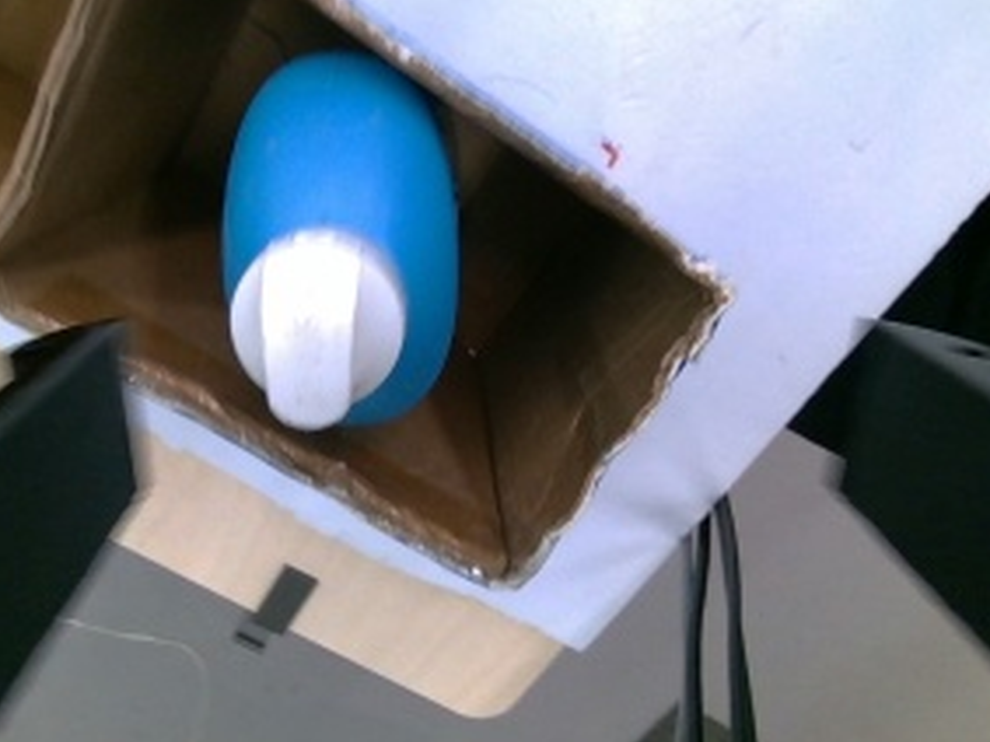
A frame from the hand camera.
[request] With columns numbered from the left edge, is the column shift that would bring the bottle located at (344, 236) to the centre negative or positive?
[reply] Positive.
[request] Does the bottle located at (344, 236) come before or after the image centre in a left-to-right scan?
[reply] Before.
